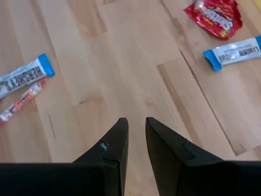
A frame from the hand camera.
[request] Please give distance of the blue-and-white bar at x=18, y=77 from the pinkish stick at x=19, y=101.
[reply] 3.2 centimeters
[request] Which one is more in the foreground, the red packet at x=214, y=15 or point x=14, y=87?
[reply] point x=14, y=87
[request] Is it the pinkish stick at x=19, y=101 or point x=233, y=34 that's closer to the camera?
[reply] the pinkish stick at x=19, y=101
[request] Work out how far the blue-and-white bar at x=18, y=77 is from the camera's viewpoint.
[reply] 23.2 centimeters
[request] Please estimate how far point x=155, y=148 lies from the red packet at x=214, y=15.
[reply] 26.9 centimeters
